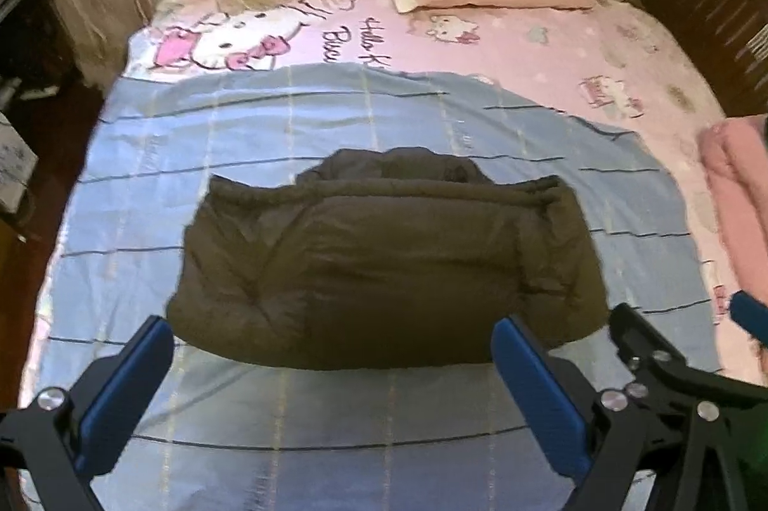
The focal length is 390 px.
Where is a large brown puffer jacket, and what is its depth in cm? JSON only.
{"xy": [396, 257], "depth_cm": 45.2}
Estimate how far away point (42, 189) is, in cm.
123.2
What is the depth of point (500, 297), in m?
0.45
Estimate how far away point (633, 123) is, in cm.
72.8
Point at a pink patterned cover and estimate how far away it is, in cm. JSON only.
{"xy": [607, 63], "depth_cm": 84.5}
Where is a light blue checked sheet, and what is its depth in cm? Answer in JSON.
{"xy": [252, 477], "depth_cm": 41.9}
